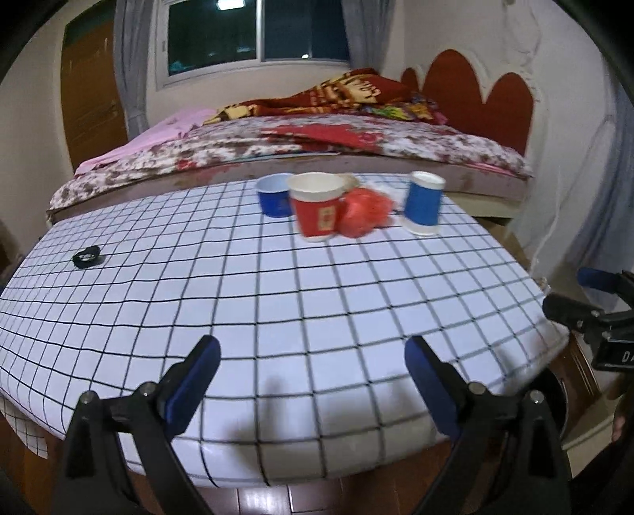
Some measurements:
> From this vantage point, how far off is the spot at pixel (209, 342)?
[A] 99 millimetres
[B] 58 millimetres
[A]
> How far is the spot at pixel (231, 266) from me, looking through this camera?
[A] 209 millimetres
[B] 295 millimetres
[B]
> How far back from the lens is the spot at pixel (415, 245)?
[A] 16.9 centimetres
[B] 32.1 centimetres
[B]
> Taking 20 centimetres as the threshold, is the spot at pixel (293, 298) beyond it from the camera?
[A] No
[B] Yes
[B]
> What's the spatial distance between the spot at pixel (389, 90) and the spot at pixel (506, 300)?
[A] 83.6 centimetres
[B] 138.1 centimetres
[B]
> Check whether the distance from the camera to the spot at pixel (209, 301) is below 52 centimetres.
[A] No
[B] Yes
[B]
